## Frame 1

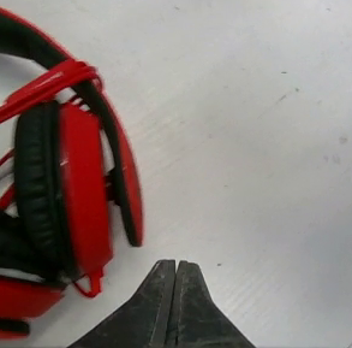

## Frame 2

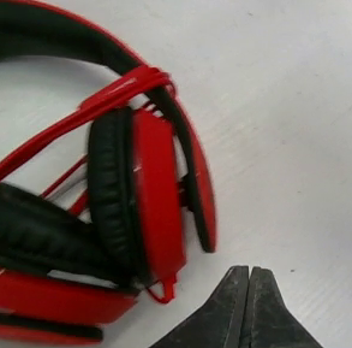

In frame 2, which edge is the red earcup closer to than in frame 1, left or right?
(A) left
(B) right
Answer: (B) right
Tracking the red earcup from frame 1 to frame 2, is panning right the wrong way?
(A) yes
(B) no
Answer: (B) no
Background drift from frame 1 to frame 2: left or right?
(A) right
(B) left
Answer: (A) right
